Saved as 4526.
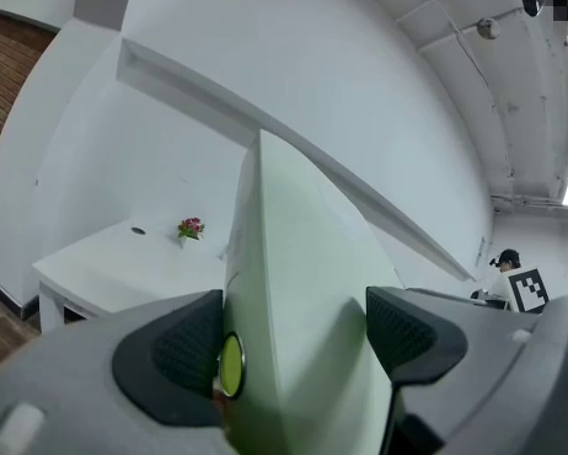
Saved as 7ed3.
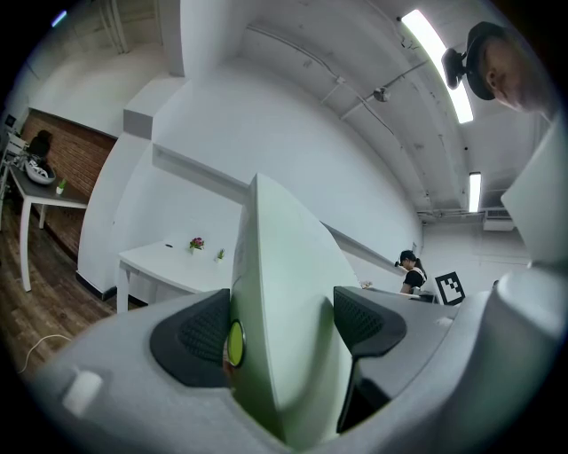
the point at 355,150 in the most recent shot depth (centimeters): 174
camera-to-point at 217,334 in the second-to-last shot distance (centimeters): 8
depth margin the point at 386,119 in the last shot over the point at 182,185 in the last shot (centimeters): 24
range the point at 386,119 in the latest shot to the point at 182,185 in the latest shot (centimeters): 262
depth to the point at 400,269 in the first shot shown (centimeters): 164
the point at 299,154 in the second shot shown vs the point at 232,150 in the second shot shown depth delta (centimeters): 27
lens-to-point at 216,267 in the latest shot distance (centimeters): 109
